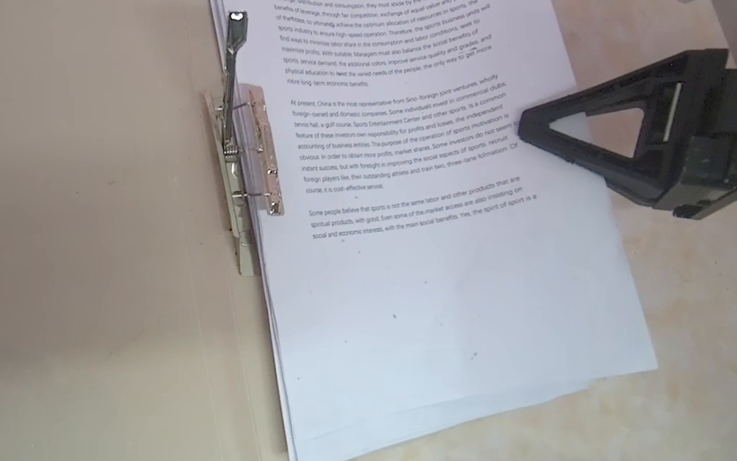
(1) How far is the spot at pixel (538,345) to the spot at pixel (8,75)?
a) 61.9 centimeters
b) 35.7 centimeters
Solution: b
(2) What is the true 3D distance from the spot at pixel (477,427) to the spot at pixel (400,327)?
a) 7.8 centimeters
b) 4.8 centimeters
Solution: a
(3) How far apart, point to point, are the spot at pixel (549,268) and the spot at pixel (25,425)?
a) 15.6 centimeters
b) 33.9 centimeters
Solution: b
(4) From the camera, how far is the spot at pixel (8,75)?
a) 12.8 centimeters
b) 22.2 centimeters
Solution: b
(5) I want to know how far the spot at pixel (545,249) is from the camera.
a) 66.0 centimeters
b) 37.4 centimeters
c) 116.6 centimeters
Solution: b
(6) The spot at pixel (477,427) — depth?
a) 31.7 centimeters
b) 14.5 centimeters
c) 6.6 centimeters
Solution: a
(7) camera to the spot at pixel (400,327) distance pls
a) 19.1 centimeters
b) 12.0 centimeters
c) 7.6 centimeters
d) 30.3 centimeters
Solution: d
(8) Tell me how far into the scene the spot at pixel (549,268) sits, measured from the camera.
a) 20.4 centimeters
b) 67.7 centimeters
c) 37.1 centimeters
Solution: c
